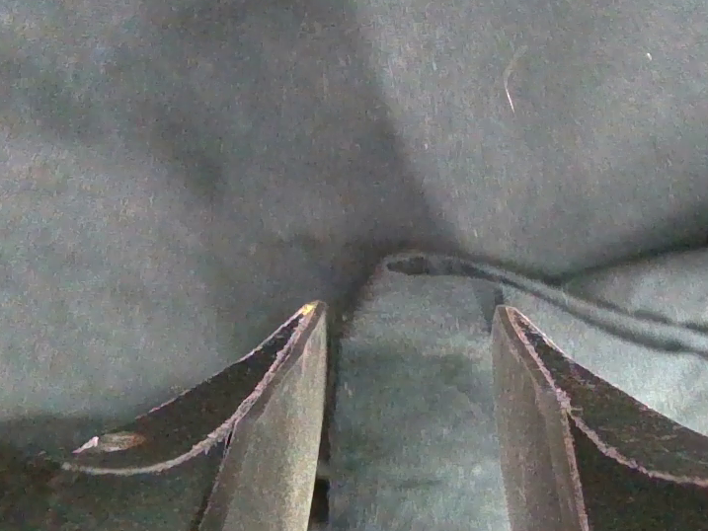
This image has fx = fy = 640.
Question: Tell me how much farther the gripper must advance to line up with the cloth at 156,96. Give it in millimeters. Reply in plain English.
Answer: The forward offset of the cloth at 156,96 from the gripper's fingertips along the gripper's pointing direction is 20 mm.

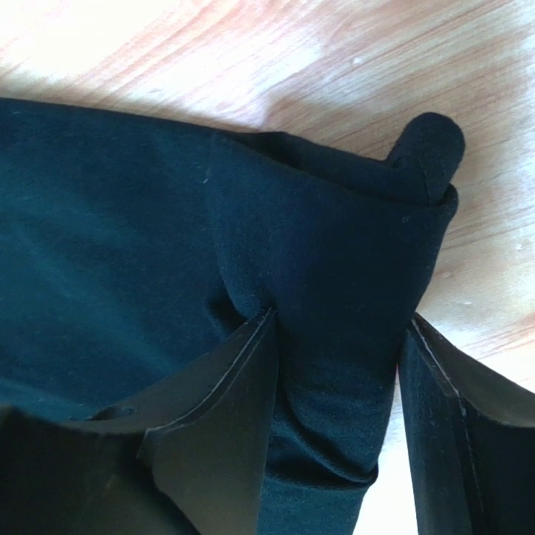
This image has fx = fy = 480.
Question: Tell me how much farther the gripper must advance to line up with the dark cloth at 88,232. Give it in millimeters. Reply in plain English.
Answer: The forward offset of the dark cloth at 88,232 from the gripper's fingertips along the gripper's pointing direction is 29 mm.

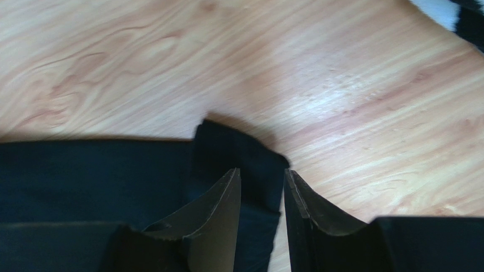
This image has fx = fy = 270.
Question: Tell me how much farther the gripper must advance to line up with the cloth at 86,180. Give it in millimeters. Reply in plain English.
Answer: The forward offset of the cloth at 86,180 from the gripper's fingertips along the gripper's pointing direction is 38 mm.

